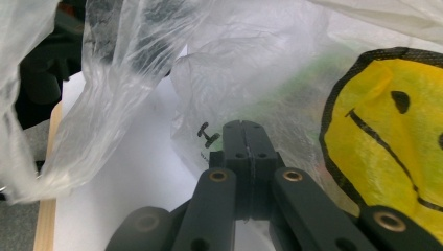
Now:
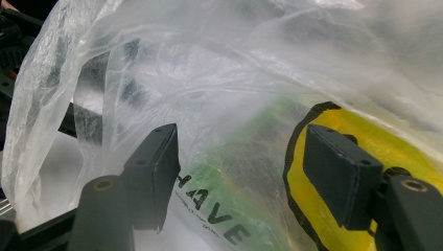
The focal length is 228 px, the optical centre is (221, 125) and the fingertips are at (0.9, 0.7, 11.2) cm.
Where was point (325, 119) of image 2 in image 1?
[373, 72]
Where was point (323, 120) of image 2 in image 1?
[370, 73]
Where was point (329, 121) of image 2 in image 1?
[378, 75]
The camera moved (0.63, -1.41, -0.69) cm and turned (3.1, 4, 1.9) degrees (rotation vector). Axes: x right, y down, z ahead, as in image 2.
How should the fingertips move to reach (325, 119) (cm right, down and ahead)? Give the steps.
In image 1: (373, 72)
Lens distortion: small
Without the rotation = (373, 72) rotated by (-3.1, -4, -1.9) degrees = (348, 82)
Disparity in y = 82 − 119 = -37 px
Pixels from centre = 82 − 125 = -43 px
Depth = (focal length × move down − pixels from centre × move ahead) / disparity = (228 × (-1.41) − (-43) × (-0.69)) / (-37) = (-321.48 − 29.67) / (-37) = -351.15 / (-37) = 9.5 cm
Right of the camera = (x − centre x) × depth / focal length = (325 − 221) × 9.5 / 228 = 4.3 cm
Down from the camera = (y − centre y) × depth / focal length = (119 − 125) × 9.5 / 228 = -0.2 cm
From the fingertips = (right, down, depth) − fingertips = (4.3, -0.2, 9.5) − (0.9, 0.7, 11.2) = (3.4, -0.9, -1.7) cm
Between the fingers? maybe
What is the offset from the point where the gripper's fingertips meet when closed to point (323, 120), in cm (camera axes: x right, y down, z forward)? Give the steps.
In image 1: (370, 73)
Lens distortion: small
Without the rotation = (370, 73) rotated by (-3.1, -4, -1.9) degrees = (345, 83)
Disparity in y = 83 − 120 = -37 px
Pixels from centre = 83 − 125 = -42 px
Depth = (focal length × move down − pixels from centre × move ahead) / disparity = (228 × (-1.41) − (-42) × (-0.69)) / (-37) = (-321.48 − 28.98) / (-37) = -350.46 / (-37) = 9.5 cm
Right of the camera = (x − centre x) × depth / focal length = (323 − 221) × 9.5 / 228 = 4.2 cm
Down from the camera = (y − centre y) × depth / focal length = (120 − 125) × 9.5 / 228 = -0.2 cm
From the fingertips = (right, down, depth) − fingertips = (4.2, -0.2, 9.5) − (0.9, 0.7, 11.2) = (3.3, -0.9, -1.7) cm
Between the fingers? maybe
